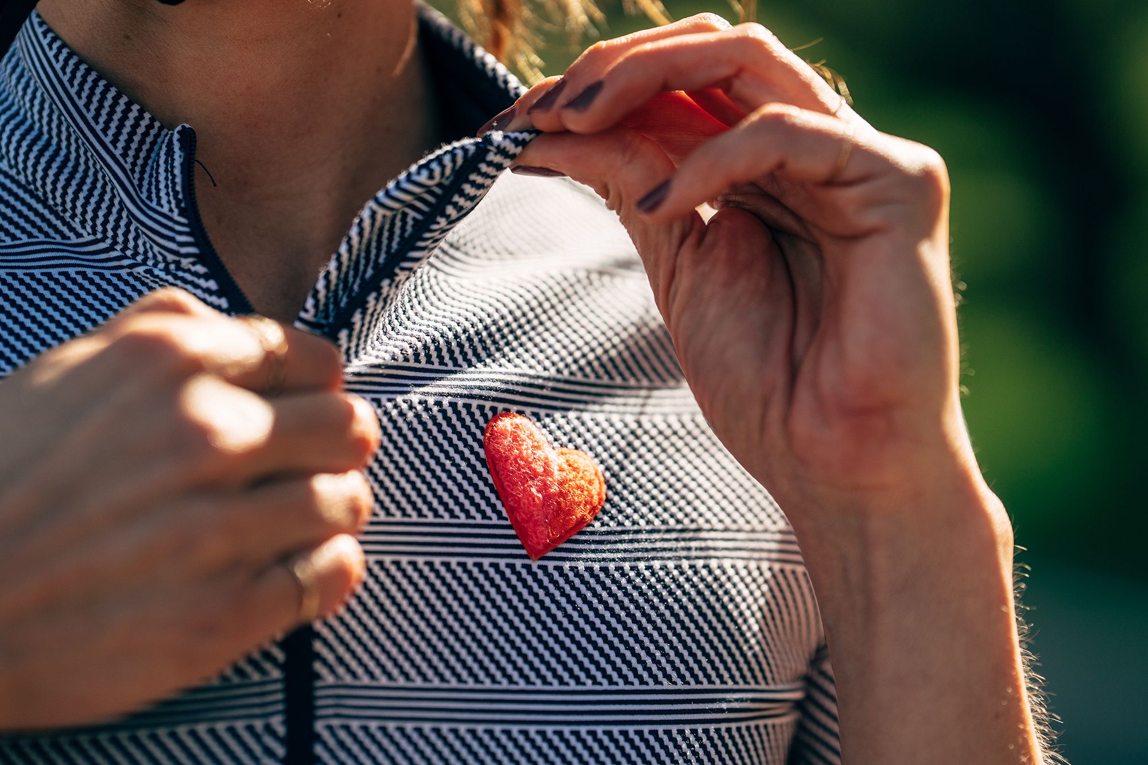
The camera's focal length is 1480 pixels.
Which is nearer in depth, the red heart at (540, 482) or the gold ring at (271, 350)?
gold ring

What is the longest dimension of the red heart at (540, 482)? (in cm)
4

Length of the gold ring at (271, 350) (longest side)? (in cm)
2

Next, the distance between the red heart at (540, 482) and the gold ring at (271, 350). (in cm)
10

